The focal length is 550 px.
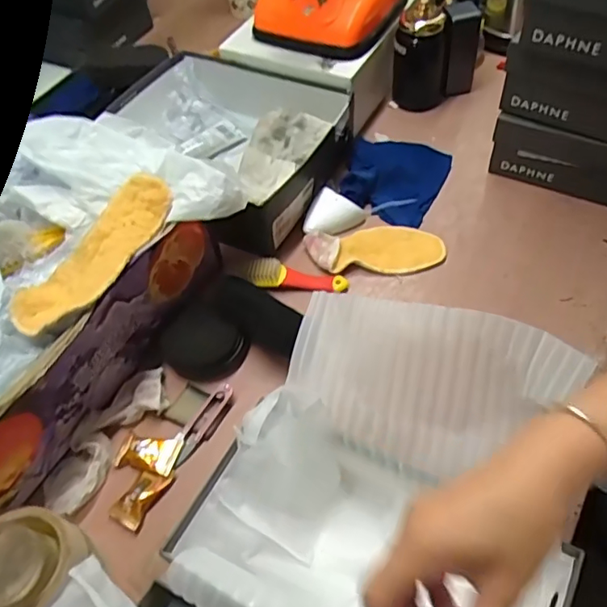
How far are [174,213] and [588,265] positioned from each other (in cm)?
49.9

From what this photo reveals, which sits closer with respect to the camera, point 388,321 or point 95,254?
point 388,321

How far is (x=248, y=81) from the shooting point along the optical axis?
2.781ft

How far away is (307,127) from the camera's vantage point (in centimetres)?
79.3

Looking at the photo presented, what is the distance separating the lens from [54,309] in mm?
529

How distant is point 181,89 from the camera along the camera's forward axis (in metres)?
0.891

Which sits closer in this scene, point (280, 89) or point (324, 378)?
point (324, 378)

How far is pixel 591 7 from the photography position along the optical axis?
556 mm

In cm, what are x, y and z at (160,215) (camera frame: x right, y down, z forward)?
(-14.9, -9.2, 58.6)

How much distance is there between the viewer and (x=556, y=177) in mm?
737

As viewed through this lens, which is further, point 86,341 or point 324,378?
point 86,341

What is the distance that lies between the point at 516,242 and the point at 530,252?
0.073ft

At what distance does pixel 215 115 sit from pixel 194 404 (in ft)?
1.627

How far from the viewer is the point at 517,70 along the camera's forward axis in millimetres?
657

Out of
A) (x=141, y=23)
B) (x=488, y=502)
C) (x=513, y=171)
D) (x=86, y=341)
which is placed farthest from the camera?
(x=141, y=23)

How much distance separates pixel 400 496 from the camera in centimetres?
52.3

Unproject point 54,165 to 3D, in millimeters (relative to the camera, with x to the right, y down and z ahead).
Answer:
(-260, -144, 590)

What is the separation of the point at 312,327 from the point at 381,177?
32.4 centimetres

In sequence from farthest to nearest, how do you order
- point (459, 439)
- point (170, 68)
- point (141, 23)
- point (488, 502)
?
1. point (141, 23)
2. point (170, 68)
3. point (459, 439)
4. point (488, 502)

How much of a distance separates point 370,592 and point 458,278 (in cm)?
46.2

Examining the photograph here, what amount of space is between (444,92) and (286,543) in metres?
0.737

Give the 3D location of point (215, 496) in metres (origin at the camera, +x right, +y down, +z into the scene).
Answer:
(-0.073, 0.160, 0.461)

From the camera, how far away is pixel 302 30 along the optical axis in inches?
31.11
